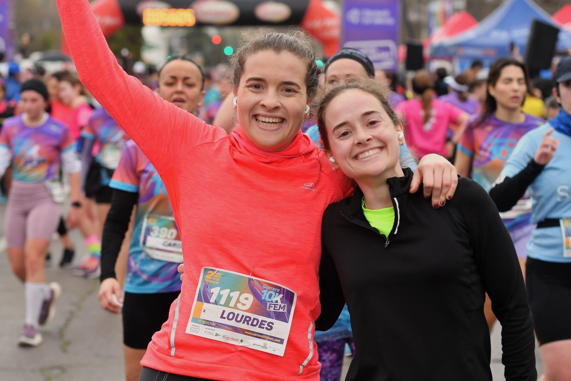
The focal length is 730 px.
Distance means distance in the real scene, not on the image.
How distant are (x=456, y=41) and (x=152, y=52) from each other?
56048mm

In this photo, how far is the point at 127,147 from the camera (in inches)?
160

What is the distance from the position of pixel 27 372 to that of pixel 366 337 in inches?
159

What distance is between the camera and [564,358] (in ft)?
11.8

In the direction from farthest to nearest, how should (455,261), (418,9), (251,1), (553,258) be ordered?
1. (418,9)
2. (251,1)
3. (553,258)
4. (455,261)

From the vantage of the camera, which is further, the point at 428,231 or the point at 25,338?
the point at 25,338

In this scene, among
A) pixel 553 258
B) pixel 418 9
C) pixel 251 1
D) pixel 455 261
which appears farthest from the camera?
pixel 418 9

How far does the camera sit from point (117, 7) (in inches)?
961

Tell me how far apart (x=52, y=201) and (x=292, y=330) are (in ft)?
16.9

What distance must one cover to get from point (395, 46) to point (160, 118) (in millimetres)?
12198

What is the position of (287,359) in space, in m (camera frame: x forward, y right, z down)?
(2.32, 0.01, 0.53)

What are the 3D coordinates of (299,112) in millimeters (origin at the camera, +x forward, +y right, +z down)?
(2523, 50, -268)

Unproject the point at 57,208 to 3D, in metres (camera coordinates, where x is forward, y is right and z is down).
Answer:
(6.97, -2.16, 0.17)

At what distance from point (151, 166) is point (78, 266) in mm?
5713

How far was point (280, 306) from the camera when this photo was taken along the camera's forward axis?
2.32m

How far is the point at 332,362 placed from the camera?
12.0 ft

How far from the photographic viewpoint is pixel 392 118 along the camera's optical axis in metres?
2.56

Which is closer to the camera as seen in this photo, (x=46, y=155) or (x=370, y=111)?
(x=370, y=111)

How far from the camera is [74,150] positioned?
24.5ft

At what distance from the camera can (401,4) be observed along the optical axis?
50.8ft

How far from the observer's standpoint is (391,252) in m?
2.30

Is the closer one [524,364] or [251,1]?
[524,364]

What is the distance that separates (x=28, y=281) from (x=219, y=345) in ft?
15.2
